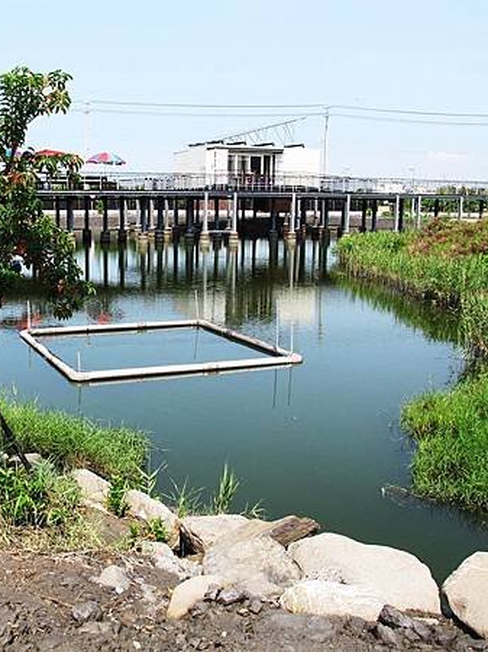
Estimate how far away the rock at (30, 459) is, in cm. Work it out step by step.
Edge pixels: (6, 460), (45, 460)
Physical span ≈ 34.2 cm
Span in the image = 45 − 6 = 39 px
Focal length ≈ 780 px
Depth = focal length × physical span / span in the image = 780 × 34.2 / 39 = 684.0 cm
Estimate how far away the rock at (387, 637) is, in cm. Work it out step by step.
Edge pixels: (373, 629), (401, 643)
Physical span ≈ 16.2 cm
Span in the image = √((401 − 373)² + (643 − 629)²) = 31 px
Depth = focal length × physical span / span in the image = 780 × 16.2 / 31 = 407.6 cm
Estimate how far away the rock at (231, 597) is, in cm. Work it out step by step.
Edge pixels: (216, 599), (244, 592)
Physical span ≈ 16.5 cm
Span in the image = √((244 − 216)² + (599 − 592)²) = 29 px
Depth = focal length × physical span / span in the image = 780 × 16.5 / 29 = 443.8 cm
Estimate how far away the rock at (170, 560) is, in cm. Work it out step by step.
Edge pixels: (141, 542), (200, 574)
Physical span ≈ 44.1 cm
Span in the image = √((200 − 141)² + (574 − 542)²) = 67 px
Depth = focal length × physical span / span in the image = 780 × 44.1 / 67 = 513.4 cm
